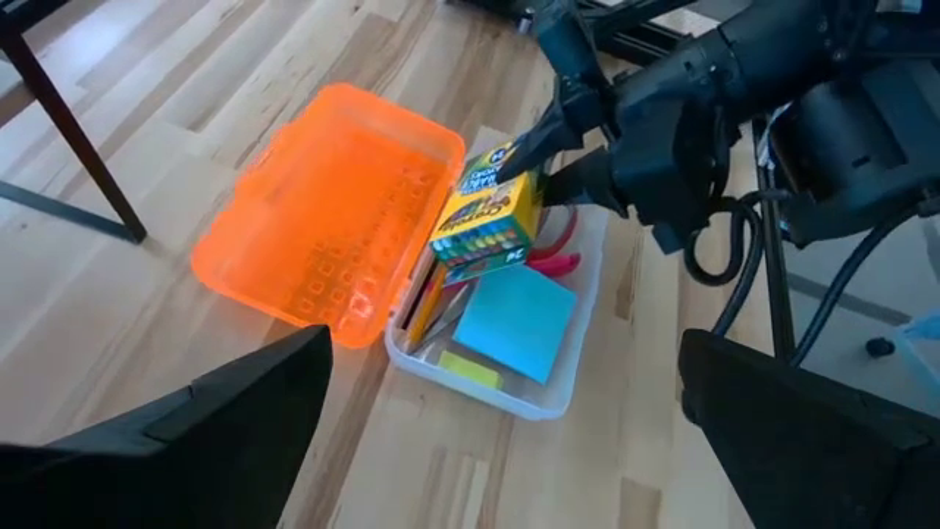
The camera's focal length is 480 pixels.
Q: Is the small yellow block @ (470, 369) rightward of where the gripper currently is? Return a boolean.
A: False
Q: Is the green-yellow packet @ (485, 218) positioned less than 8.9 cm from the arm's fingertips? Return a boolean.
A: False
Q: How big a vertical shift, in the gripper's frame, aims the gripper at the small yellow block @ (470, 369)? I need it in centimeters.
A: 13 cm down
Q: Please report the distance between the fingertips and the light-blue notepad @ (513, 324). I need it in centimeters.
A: About 25 cm
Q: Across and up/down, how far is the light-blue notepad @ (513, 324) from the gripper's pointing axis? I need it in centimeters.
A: 2 cm right, 10 cm down
